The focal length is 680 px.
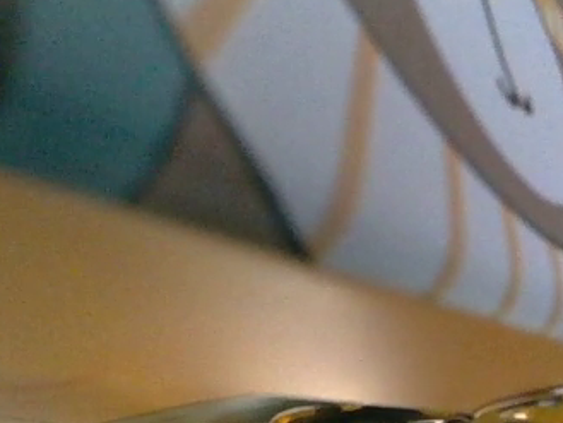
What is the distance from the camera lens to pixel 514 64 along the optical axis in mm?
62

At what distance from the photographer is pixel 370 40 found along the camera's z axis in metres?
0.05

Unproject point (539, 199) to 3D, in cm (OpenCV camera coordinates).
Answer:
(2.3, -0.1, 5.7)

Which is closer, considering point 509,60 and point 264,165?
point 264,165

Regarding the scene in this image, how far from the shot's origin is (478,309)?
0.05 m

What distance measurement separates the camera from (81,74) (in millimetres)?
35

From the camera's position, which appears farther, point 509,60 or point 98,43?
point 509,60

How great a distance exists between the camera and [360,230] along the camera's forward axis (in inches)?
1.64

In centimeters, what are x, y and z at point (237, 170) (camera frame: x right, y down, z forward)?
(-0.2, -0.2, 3.7)

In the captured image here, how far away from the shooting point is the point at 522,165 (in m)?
0.06

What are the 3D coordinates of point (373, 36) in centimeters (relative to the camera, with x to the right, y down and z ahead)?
(0.7, -1.2, 4.8)

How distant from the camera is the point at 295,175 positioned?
3.9 centimetres

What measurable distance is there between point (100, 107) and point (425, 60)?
0.089ft

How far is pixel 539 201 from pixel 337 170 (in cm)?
2.4

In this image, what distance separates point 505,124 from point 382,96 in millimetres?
16

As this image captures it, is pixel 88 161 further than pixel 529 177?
No

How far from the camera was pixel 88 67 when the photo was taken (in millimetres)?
35

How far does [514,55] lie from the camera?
6.3 cm
